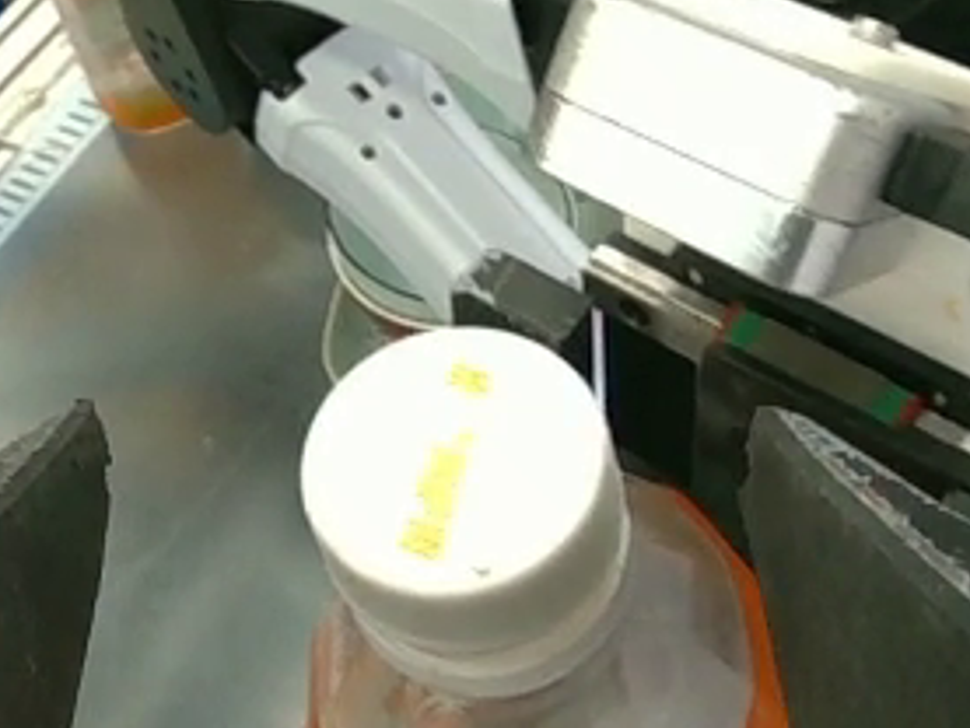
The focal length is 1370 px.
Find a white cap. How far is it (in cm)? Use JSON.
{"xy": [463, 484], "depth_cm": 12.6}
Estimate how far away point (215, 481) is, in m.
0.66
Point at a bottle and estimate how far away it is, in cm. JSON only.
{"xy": [548, 715], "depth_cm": 14.5}
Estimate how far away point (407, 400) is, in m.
0.13
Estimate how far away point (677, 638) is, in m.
0.15
